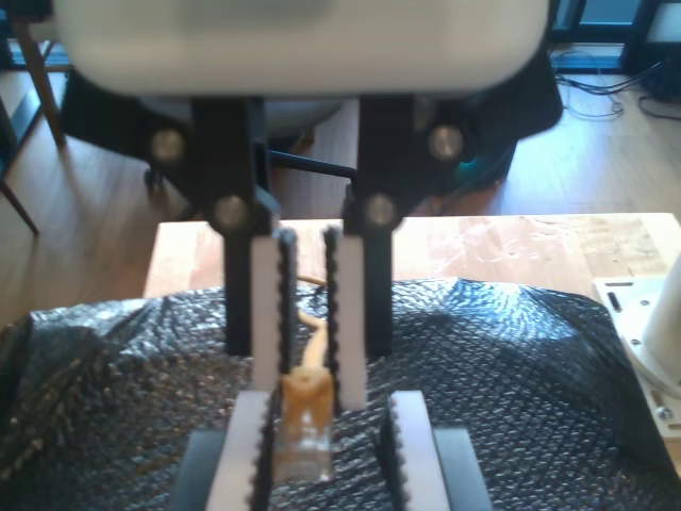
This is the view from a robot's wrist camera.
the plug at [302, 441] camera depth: 13.8 centimeters
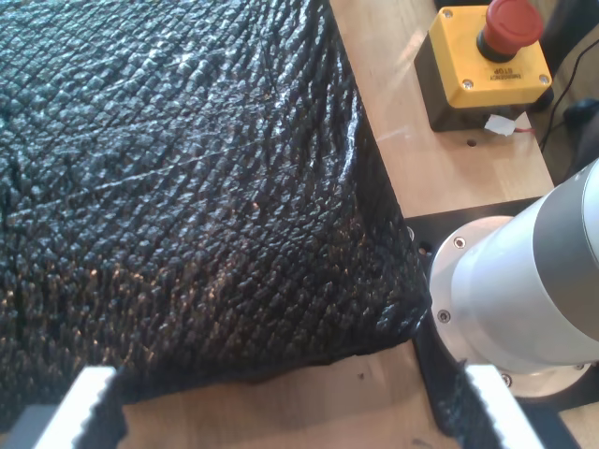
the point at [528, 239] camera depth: 30.1 centimeters
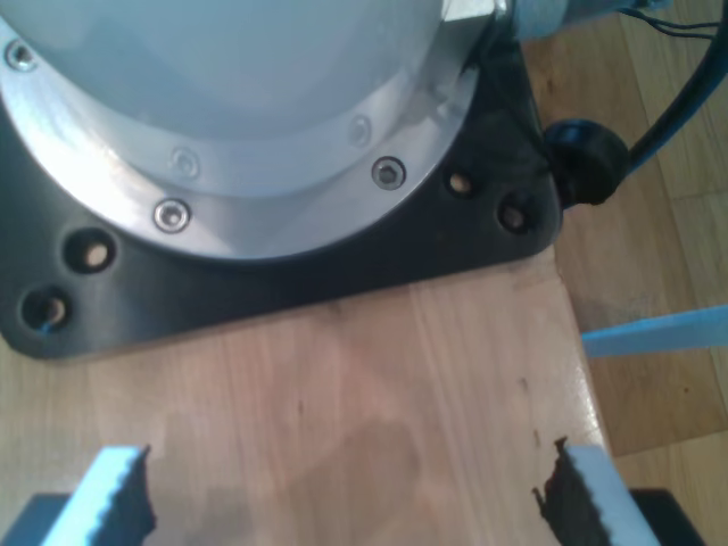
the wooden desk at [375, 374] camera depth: 18.3 centimeters
